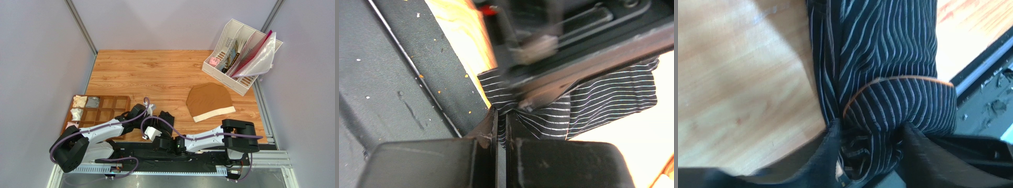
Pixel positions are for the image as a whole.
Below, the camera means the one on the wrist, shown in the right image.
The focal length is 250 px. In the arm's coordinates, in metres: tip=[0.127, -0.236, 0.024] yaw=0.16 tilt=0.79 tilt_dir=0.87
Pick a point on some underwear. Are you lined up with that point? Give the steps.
Underwear: at (882, 39)
Going straight down, the gripper lands at: (853, 112)
Gap right in the image ~ 0.009 m
Gap up in the image ~ 0.050 m
Image right, in the arm's axes = (cos(yaw), sin(yaw)) = (cos(0.16), sin(0.16)) = (0.987, 0.159)
Image up, in the arm's axes = (-sin(yaw), cos(yaw)) = (-0.159, 0.987)
Move = gap right * image right + gap up * image up = 0.009 * (0.987, 0.159) + 0.050 * (-0.159, 0.987) = (0.001, 0.051) m
Goal = tip + move = (0.127, -0.236) + (0.001, 0.051) = (0.128, -0.185) m
Distance to move = sqrt(0.001**2 + 0.051**2) = 0.051 m
Lined up (within 0.02 m)? 0.051 >= 0.02, so no
